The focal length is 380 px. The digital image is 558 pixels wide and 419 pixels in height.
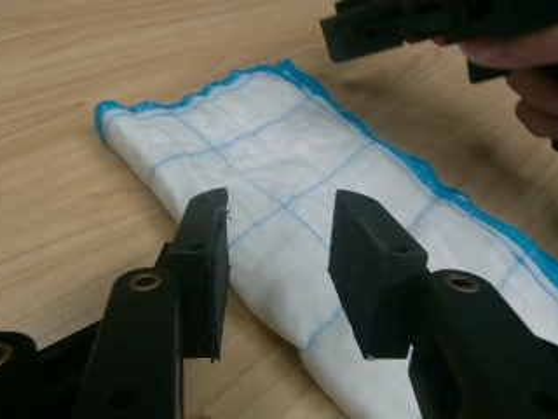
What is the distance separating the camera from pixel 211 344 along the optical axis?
7.9 cm

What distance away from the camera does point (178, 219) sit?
155mm

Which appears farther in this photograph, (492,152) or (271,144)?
(492,152)

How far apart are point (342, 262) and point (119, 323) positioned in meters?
0.057

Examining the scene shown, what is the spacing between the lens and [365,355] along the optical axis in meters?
0.084

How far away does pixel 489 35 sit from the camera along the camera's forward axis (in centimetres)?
16.3

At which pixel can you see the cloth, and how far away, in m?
(260,157), 0.196 m

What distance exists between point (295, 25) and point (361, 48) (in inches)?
4.62

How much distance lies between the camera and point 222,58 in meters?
0.247

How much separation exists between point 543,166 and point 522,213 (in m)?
0.057

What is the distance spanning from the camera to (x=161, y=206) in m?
0.168

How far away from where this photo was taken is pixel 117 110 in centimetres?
16.7

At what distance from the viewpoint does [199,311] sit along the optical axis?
75 mm

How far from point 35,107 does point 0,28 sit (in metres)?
0.074

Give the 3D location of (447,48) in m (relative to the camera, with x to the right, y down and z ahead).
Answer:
(0.143, -0.139, 0.337)

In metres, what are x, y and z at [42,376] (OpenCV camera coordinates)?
(-0.038, 0.027, 0.058)

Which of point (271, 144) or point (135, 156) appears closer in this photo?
point (135, 156)

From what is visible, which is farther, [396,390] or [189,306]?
[396,390]
